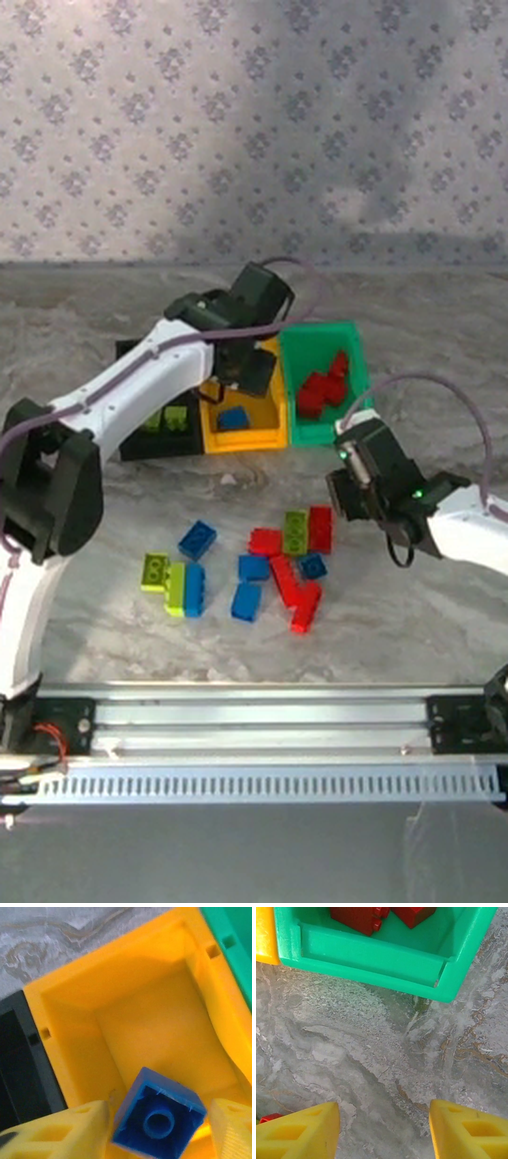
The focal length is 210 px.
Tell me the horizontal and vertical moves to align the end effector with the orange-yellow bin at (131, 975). 2.0 centimetres left, 4.3 centimetres up
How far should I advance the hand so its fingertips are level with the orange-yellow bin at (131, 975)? 9.3 centimetres
